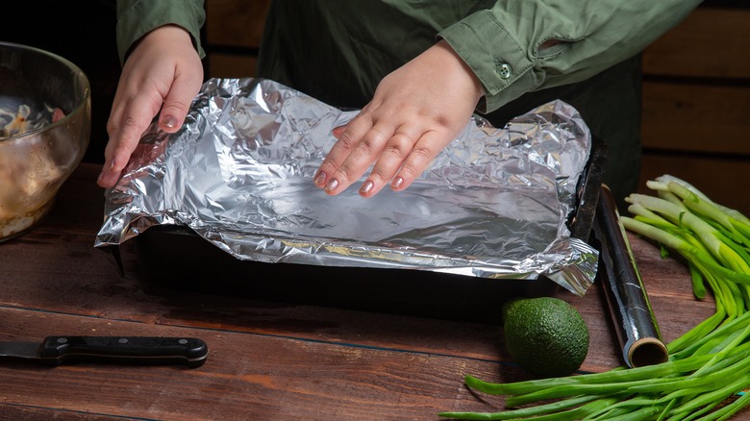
camera depth of the avocado = 950 millimeters.
range the shirt cuff located at (492, 59) to the avocado located at (545, 335) = 240 millimeters.
sensor-to-shirt cuff located at (492, 59) distance = 1036 millimeters.
Euclidean distance the spot at pixel (647, 332) to the spot at pixel (219, 284) = 352 millimeters.
camera proximity the spot at pixel (281, 69) vs the spot at pixel (71, 284) = The spot at pixel (71, 284).
true distance the spot at pixel (281, 69) to the spot at pixel (71, 284) = 381 millimeters.
lens-to-spot at pixel (219, 284) distance = 1045 millimeters.
distance camera to the spot at pixel (647, 332) = 985 millimeters.
